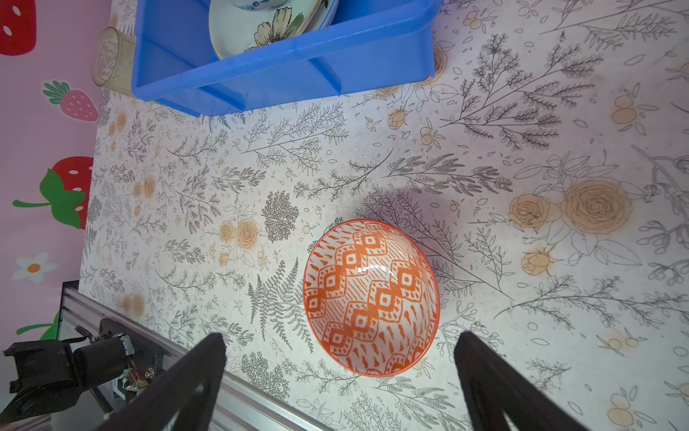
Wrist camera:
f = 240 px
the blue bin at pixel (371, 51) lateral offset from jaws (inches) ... right: 1
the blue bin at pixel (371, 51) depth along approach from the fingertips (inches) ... 7
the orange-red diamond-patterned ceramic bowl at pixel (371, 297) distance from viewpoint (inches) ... 10
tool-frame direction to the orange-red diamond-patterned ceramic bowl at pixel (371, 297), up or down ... down
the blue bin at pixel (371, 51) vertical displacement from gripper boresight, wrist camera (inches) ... up: 4
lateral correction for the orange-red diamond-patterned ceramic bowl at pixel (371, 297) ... right
